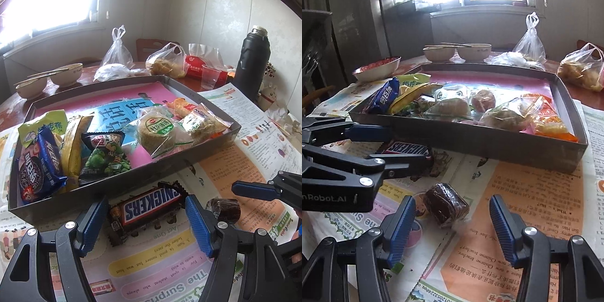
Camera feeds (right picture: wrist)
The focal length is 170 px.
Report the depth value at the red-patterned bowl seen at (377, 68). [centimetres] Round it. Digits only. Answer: 40
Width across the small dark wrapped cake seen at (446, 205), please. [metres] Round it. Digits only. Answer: 0.03
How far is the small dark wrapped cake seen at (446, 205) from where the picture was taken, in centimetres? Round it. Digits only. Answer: 11
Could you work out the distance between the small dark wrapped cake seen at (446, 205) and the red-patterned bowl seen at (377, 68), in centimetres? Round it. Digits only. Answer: 46
